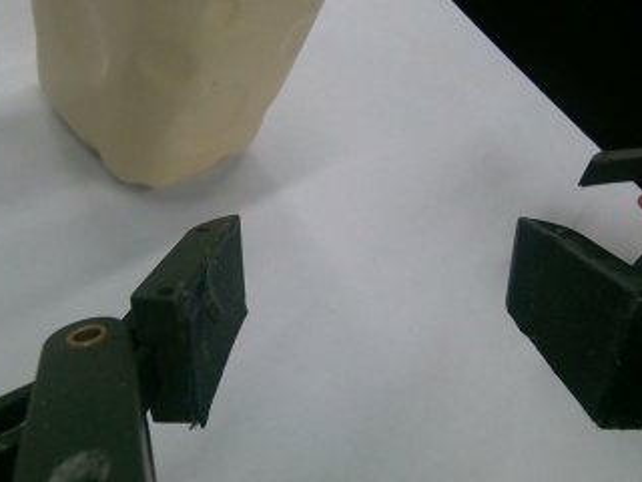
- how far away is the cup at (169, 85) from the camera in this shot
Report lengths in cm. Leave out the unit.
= 14.6
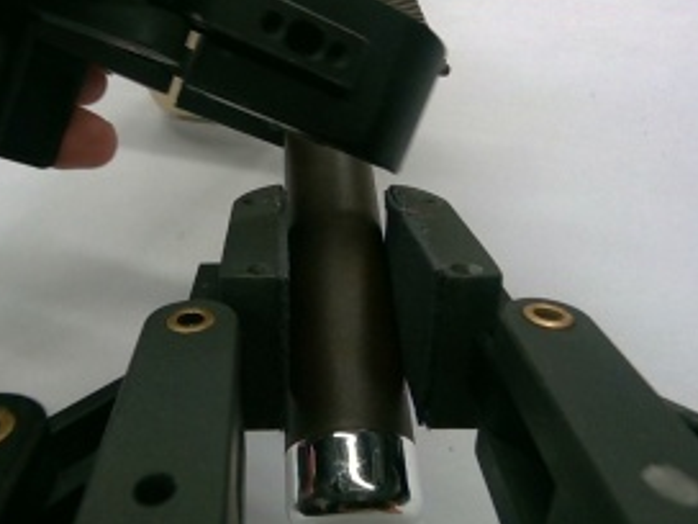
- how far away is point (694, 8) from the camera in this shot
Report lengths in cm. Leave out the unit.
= 31.8
